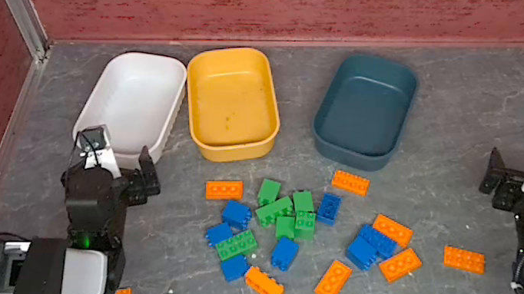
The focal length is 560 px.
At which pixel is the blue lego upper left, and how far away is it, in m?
(235, 213), 0.959 m
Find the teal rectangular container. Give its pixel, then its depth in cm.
(359, 116), 113.5 cm
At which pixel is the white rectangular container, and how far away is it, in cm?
(136, 97), 114.9 cm
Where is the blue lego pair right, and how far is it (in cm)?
(369, 246), 91.3 cm
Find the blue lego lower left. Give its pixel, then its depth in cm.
(232, 270), 90.9 cm
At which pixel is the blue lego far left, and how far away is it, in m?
(218, 233), 0.940 m
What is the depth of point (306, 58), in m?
1.219
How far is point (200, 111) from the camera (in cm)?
112.1
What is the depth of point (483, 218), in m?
0.978
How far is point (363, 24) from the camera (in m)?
1.231
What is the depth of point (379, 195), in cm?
100.7
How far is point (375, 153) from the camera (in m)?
0.986
